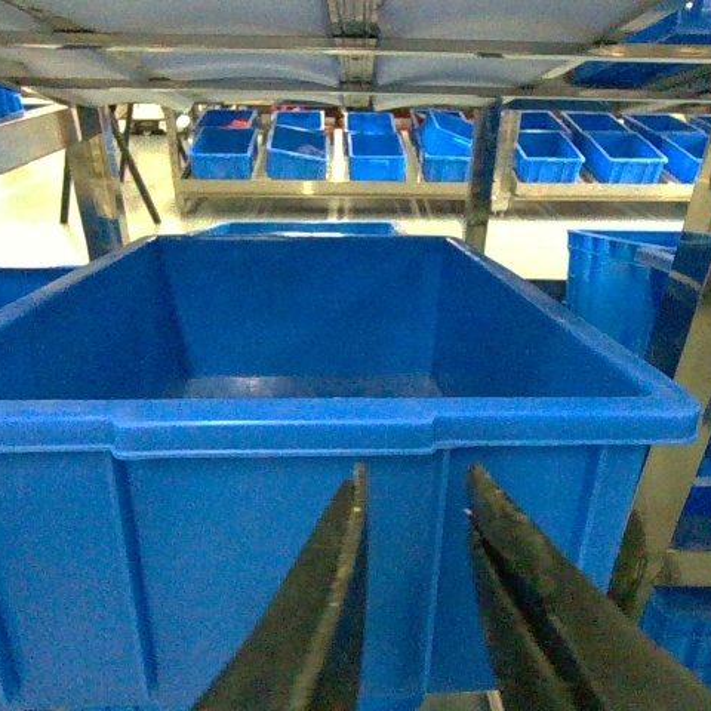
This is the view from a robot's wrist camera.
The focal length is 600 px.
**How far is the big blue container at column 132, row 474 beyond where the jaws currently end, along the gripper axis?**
10.5 cm

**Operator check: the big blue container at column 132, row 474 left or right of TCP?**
left

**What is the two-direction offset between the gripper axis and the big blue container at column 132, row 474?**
left 9.6 cm; down 8.3 cm

